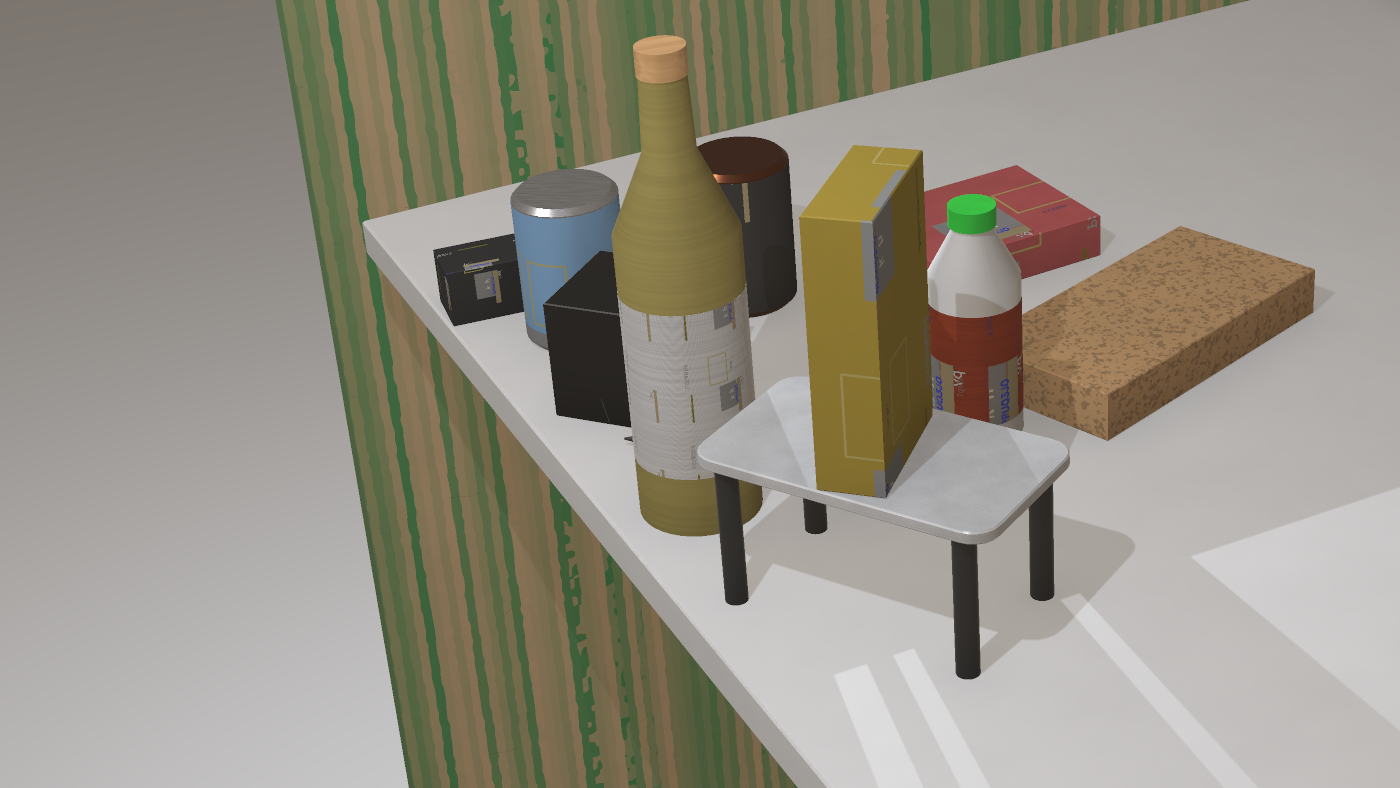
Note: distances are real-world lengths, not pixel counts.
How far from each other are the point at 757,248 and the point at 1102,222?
0.285 meters

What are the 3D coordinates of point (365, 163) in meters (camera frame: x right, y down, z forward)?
(-0.275, -0.189, 2.045)

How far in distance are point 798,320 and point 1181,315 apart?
27.0 cm

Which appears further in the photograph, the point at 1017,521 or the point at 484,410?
the point at 484,410

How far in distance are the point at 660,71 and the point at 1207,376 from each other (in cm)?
45.7

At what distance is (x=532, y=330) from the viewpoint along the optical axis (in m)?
1.727

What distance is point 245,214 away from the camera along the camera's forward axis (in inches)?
164.36

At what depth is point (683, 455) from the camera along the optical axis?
147.5cm

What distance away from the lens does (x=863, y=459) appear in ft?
4.358

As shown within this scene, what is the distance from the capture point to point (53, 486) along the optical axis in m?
3.424

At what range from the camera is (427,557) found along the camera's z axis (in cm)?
223.2

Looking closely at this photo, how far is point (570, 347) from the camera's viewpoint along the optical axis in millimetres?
1613

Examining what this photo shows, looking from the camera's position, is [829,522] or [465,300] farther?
[465,300]

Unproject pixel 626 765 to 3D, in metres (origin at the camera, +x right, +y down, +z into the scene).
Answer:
(-0.072, 0.363, 2.428)

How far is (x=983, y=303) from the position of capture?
4.978ft

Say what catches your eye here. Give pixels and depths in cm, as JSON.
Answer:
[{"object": "box", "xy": [1155, 328], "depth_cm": 161.5}]

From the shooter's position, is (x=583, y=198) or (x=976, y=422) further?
(x=583, y=198)

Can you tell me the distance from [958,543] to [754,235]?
454 mm
